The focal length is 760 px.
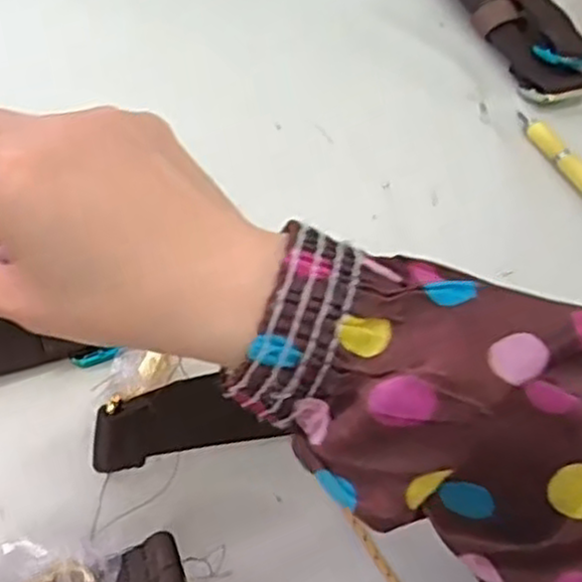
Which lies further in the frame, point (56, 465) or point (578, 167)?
point (578, 167)

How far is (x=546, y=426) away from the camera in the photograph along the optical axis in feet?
0.781

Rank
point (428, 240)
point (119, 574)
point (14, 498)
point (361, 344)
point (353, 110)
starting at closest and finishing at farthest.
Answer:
point (361, 344)
point (119, 574)
point (14, 498)
point (428, 240)
point (353, 110)

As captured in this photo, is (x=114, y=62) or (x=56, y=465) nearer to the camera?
(x=56, y=465)

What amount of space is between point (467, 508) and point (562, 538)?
0.028 m

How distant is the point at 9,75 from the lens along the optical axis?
0.469 m

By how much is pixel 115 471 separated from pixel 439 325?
0.170 meters

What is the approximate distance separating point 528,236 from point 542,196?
0.032m

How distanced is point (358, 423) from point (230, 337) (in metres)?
0.044

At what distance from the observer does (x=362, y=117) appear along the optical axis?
478 mm

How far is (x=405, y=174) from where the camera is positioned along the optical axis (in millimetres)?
456

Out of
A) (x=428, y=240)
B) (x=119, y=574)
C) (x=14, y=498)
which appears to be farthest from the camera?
(x=428, y=240)

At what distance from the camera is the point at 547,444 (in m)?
0.238

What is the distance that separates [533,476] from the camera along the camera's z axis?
0.241m

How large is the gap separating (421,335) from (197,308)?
0.065 metres

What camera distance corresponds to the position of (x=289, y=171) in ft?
1.487

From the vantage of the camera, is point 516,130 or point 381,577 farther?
point 516,130

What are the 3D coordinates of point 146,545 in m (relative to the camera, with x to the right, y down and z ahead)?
(-0.055, 0.097, 0.288)

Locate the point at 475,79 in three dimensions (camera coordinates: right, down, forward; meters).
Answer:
(0.120, -0.138, 0.506)

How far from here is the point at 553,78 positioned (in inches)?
19.86

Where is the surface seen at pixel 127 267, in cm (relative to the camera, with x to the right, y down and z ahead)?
(-4.8, -0.7, 22.1)

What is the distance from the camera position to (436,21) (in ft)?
1.766

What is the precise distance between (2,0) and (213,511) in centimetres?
39.3
